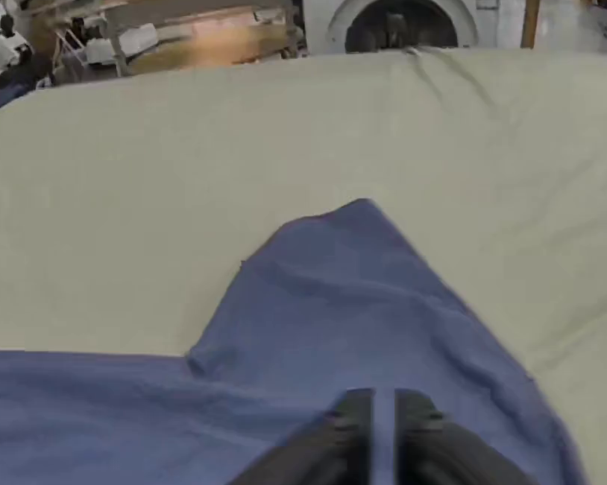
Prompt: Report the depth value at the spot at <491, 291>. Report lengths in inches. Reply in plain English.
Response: Depth: 11.3 in.

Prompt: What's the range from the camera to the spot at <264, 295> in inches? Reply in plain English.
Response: It's 12.0 in away.

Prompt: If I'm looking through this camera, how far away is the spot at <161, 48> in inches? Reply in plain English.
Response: Estimated at 70.7 in.

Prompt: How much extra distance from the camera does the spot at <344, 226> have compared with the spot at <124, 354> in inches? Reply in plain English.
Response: Roughly 2.2 in.

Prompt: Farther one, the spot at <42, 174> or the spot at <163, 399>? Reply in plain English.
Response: The spot at <42, 174> lies farther out.

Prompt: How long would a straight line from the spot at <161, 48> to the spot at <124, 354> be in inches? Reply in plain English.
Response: Roughly 73.7 in.

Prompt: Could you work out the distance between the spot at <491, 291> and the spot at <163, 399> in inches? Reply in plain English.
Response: I'd say 9.4 in.

